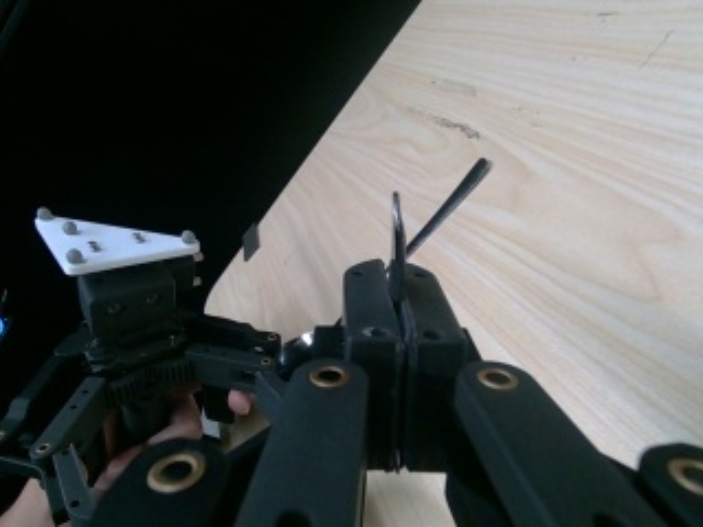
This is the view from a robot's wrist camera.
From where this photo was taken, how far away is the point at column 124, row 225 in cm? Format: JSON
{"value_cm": 99.2}

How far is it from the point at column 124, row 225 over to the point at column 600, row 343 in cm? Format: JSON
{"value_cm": 100.7}

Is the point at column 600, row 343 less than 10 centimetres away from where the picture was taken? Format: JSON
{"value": false}

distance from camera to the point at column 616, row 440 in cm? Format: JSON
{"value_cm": 15.0}

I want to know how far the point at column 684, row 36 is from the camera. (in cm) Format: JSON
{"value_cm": 20.2}

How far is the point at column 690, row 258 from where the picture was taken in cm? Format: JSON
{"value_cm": 15.9}

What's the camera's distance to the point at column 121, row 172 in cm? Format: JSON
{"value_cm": 94.8}

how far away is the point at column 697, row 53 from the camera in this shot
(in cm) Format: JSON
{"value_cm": 19.3}

